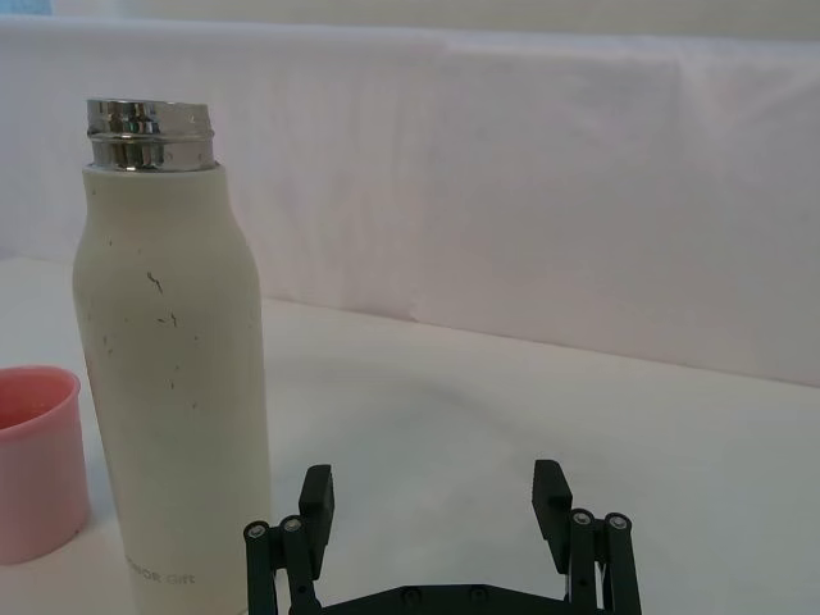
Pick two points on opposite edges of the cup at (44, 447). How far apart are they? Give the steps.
Actual size ≈ 9.8 cm
Edges: (44, 367), (44, 554)
Size in pixels = 554 - 367 = 187 px
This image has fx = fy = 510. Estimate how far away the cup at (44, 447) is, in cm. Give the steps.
Depth = focal length · actual size / size in pixels = 510 · 9.8 / 187 = 26.7 cm
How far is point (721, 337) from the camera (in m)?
0.487
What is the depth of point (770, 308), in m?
0.466
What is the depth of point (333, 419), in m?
0.394
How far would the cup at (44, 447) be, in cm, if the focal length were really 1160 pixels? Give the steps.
Depth = focal length · actual size / size in pixels = 1160 · 9.8 / 187 = 60.8 cm
